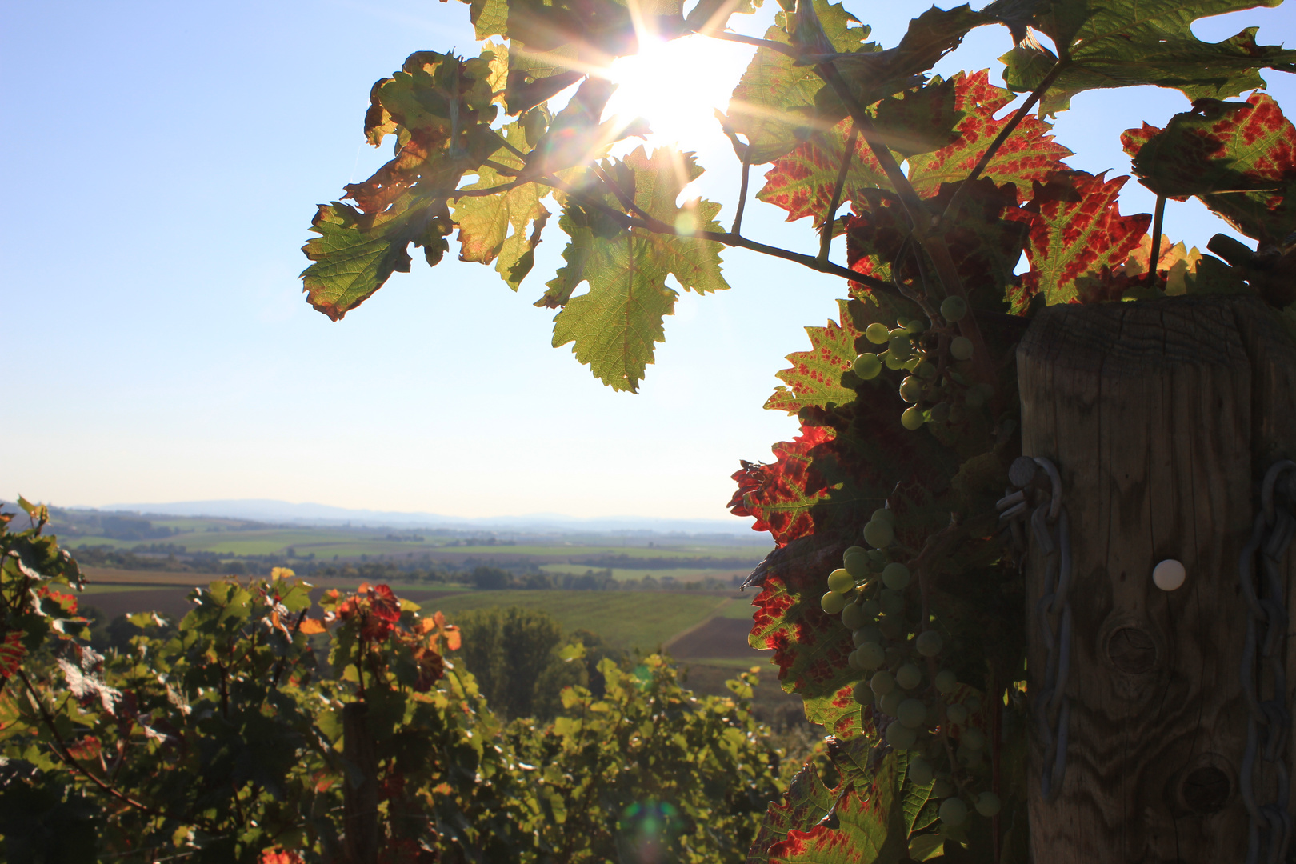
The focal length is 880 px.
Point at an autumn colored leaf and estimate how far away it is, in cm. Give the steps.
Position in the image: (633, 268)
Endpoints: (591, 370), (682, 154)
Apparent size = sqrt((682 - 591)^2 + (370 - 154)^2) = 234 px
True size: about 13.0 cm
Distance from the camera = focal length * true size / apparent size = 880 * 13.0 / 234 = 48.9 cm
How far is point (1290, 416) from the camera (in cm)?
31.9
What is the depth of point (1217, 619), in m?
0.320
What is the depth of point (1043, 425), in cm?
34.5
